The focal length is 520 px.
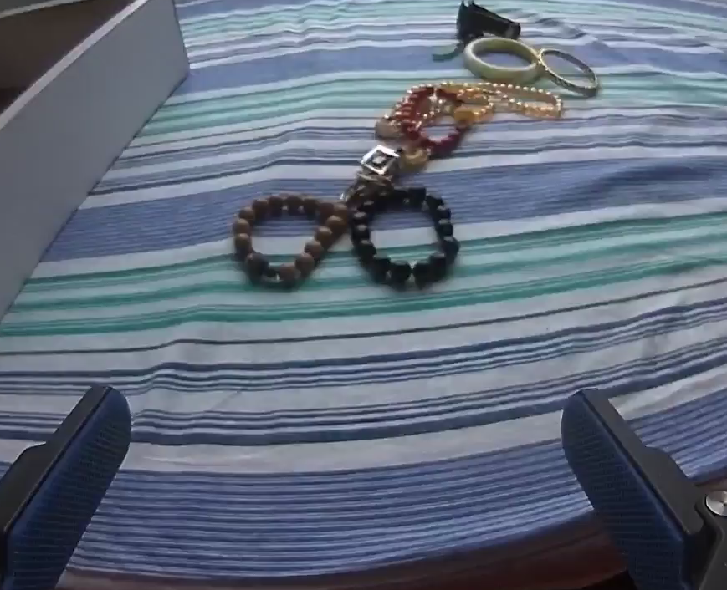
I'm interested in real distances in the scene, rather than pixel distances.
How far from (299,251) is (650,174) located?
261mm

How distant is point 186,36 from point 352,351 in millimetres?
457

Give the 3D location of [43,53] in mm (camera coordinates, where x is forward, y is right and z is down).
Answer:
(430, -343, -251)

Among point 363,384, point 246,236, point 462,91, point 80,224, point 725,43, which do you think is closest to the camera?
point 363,384

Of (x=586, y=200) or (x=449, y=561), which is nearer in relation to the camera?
(x=449, y=561)

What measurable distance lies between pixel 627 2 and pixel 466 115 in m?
0.430

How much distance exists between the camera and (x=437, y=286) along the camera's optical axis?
283mm

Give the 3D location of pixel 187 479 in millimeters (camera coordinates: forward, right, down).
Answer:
(219, -80, 87)

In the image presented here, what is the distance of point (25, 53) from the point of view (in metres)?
0.434

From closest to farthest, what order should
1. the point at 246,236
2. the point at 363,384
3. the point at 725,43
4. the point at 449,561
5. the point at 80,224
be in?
the point at 449,561
the point at 363,384
the point at 246,236
the point at 80,224
the point at 725,43

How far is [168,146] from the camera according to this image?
0.376 m

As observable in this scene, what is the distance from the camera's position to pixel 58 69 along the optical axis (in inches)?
11.45

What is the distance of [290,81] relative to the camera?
1.404 ft

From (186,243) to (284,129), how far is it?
0.422 feet

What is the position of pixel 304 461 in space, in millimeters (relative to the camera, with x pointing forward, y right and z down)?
(225, -26, 76)

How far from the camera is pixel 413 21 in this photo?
0.503m

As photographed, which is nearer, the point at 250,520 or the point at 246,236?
the point at 250,520

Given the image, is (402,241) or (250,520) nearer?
(250,520)

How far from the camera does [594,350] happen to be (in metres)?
0.252

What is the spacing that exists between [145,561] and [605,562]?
208 millimetres

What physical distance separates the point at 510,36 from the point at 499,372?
376mm

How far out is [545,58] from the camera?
44.4 cm

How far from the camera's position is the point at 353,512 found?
0.687 ft
